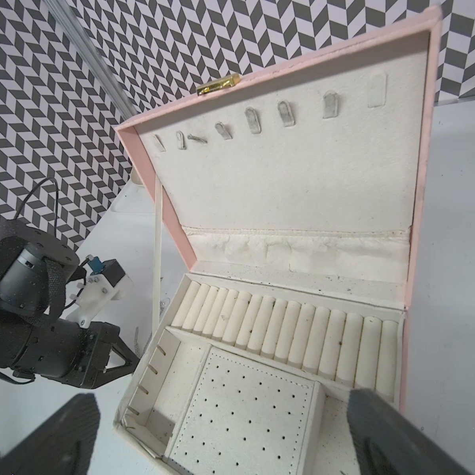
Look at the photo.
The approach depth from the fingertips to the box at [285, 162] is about 150 mm.
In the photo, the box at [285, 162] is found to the right of the gripper.
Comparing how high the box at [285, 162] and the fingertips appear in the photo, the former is higher.
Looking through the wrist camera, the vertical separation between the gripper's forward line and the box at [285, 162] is 49 mm up.
